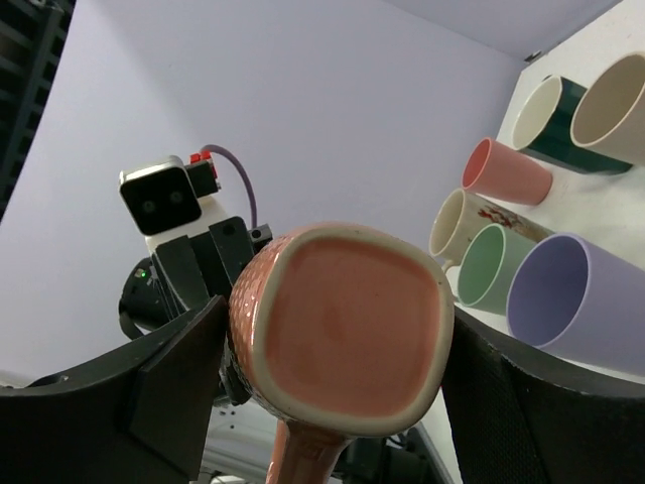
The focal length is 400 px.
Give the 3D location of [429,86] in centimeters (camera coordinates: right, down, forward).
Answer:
(21.1, -34.4, 83.8)

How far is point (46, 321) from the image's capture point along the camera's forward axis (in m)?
0.836

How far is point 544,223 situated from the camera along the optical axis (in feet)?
1.760

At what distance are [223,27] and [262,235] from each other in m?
0.730

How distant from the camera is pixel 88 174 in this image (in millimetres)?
817

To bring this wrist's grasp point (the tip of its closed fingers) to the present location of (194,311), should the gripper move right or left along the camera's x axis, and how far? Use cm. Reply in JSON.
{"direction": "left", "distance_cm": 4.1}

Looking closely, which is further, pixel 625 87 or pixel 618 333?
pixel 625 87

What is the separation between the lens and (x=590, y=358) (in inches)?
10.29

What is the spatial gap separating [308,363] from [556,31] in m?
0.865

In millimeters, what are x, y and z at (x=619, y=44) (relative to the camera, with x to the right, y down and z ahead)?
(378, -266, 512)

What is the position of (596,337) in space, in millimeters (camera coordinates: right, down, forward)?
(166, 55, 244)

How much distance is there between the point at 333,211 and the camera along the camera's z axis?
0.847 metres

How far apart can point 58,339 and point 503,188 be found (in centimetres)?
91.6

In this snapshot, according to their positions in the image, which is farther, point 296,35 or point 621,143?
point 296,35

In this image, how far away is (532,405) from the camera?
69mm

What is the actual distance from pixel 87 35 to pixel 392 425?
3.252ft

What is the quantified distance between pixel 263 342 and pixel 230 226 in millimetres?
157

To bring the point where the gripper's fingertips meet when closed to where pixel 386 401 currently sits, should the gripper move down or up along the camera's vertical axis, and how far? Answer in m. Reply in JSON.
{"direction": "down", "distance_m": 0.018}

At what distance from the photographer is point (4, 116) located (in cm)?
190.3

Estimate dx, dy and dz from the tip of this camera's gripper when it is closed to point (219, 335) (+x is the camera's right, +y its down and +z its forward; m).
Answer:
(-0.035, 0.011, -0.020)

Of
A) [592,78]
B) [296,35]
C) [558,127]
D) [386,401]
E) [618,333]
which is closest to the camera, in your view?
[386,401]

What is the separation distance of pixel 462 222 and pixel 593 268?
22.3 cm

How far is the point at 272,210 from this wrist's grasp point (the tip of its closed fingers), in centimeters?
70.9

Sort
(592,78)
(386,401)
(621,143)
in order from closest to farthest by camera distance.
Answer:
(386,401) → (621,143) → (592,78)

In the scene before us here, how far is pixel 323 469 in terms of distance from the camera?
4.16 inches

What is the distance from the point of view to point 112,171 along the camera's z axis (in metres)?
0.819

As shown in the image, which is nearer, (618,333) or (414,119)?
(618,333)
